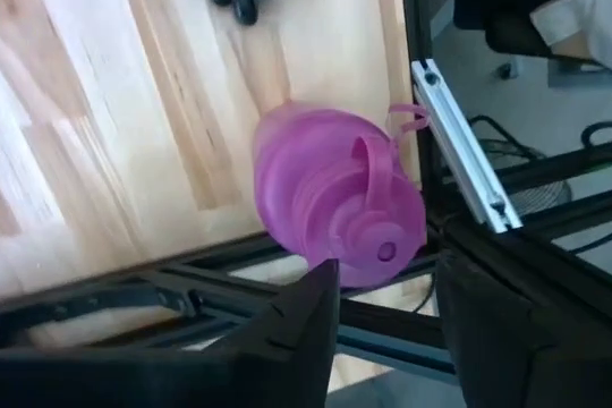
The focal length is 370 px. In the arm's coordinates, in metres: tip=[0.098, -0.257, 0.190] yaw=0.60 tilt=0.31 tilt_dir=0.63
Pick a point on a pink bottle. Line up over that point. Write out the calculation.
Pink bottle: at (339, 203)
Where the gripper would land: (378, 256)
Offset right in the image ≈ -0.008 m
Offset up in the image ≈ 0.014 m
Image right, in the arm's axes = (cos(yaw), sin(yaw)) = (cos(0.60), sin(0.60)) = (0.825, 0.565)
Image up, in the arm's axes = (-sin(yaw), cos(yaw)) = (-0.565, 0.825)
Move = offset right × image right + offset up × image up = -0.008 × (0.825, 0.565) + 0.014 × (-0.565, 0.825) = (-0.015, 0.007) m
Goal = tip + move = (0.098, -0.257) + (-0.015, 0.007) = (0.083, -0.250) m
Length of the move = √((-0.015)² + 0.007²) = 0.017 m
Already lined up (within 0.02 m)? 0.017 < 0.02, so yes
